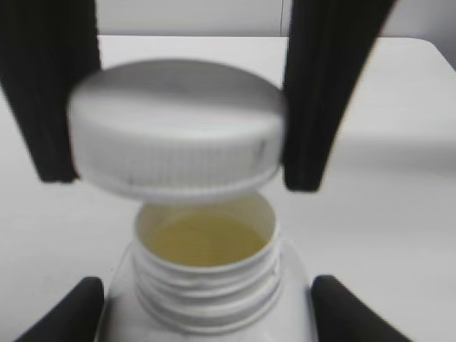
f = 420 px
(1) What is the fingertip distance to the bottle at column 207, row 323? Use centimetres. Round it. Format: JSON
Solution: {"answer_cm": 3}
